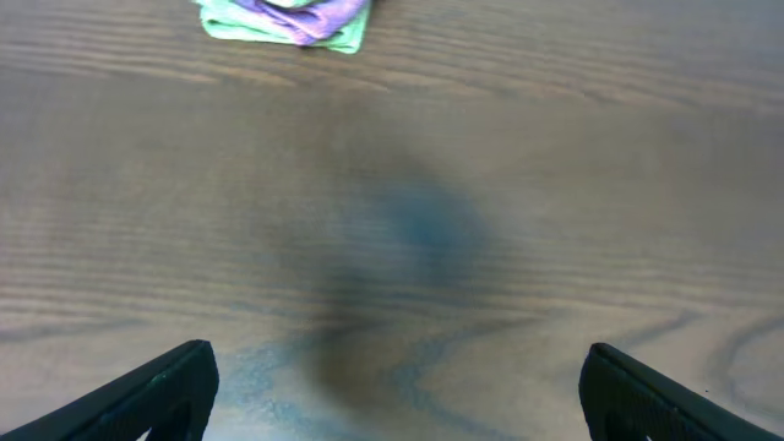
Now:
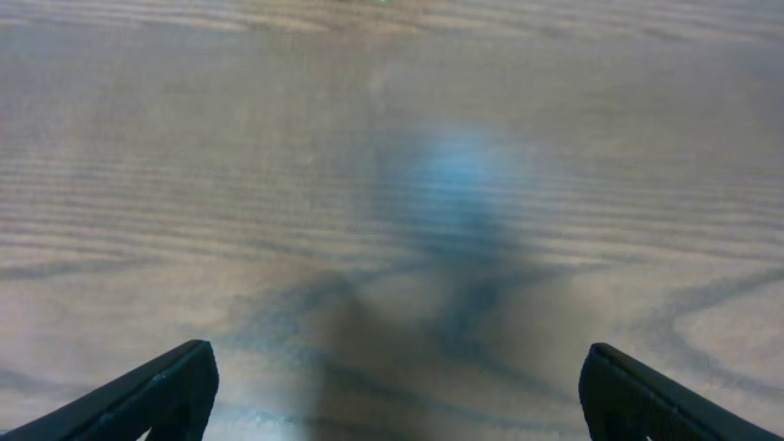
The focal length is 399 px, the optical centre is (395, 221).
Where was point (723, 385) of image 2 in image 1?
hidden
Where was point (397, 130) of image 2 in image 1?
[360, 190]
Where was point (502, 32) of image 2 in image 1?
[458, 91]
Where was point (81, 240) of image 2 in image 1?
[61, 303]
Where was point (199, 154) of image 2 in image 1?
[173, 215]
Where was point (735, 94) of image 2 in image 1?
[655, 157]
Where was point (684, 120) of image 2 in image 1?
[612, 181]
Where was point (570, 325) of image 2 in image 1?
[506, 373]
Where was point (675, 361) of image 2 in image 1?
hidden
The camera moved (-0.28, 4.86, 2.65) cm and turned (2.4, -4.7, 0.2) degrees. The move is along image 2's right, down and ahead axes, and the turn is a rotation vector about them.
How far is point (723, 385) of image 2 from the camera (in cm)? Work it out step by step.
In image 1: hidden, so can't triangulate
Depth ≈ 19.4 cm
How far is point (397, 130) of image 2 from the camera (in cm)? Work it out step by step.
In image 1: (360, 190)
Lens distortion: small
With the camera's turn undone = (360, 190) rotated by (-2.4, 4.7, -0.2) degrees = (393, 207)
Shift in y = 207 - 130 = 77 px
Pixels from centre = 207 - 221 = -14 px
Depth = (focal length × move down - pixels from centre × move ahead) / shift = (399 × 4.86 - (-14) × 2.65) / 77 = (1939.14 - (-37.1)) / 77 = 1976.24 / 77 = 25.7 cm
